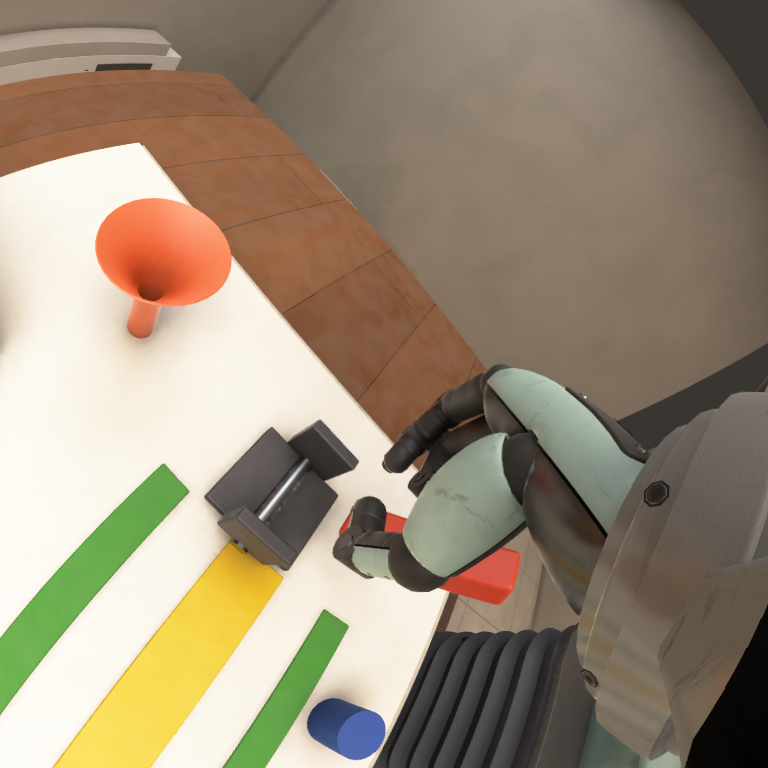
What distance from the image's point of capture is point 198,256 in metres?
0.231

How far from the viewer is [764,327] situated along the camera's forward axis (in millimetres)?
1212

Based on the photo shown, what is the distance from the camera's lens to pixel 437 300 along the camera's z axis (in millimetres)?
2086

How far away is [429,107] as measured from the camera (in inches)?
57.95

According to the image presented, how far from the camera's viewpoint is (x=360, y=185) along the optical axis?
186.7 centimetres

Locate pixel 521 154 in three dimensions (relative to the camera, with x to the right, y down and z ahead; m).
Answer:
(0.692, -1.154, 1.444)

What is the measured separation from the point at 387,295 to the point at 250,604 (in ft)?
1.622

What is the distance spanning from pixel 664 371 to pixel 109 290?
239.9 centimetres

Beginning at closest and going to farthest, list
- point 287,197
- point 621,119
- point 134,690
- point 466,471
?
point 466,471 → point 134,690 → point 287,197 → point 621,119

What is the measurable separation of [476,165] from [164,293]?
1828 millimetres

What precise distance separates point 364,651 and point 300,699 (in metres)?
0.080

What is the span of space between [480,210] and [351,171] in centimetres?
78.8

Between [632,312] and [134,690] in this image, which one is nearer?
[134,690]

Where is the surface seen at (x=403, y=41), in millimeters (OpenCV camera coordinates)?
(104, -1833, 1280)

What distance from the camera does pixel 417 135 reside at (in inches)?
62.44

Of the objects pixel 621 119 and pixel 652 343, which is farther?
pixel 652 343

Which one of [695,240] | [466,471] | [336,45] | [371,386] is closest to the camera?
[466,471]

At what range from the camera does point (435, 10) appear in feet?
3.648

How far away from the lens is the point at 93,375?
8.33 inches

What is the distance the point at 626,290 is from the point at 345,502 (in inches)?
76.11

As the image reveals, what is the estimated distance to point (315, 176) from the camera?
607 millimetres

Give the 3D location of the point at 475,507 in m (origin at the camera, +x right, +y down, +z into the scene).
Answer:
(0.020, 0.027, 0.073)
